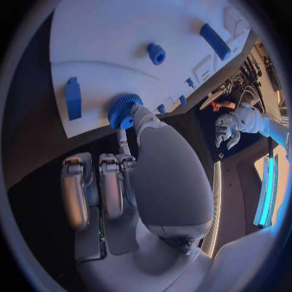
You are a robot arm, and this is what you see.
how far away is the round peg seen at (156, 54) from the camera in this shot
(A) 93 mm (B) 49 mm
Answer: (B) 49 mm
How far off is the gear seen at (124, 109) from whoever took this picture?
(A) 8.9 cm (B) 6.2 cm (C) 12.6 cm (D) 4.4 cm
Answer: (C) 12.6 cm
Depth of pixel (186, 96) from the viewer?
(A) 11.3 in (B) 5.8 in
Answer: (A) 11.3 in
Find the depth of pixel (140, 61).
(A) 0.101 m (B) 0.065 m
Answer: (B) 0.065 m
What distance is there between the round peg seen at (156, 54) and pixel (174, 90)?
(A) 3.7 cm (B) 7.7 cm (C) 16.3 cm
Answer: (C) 16.3 cm
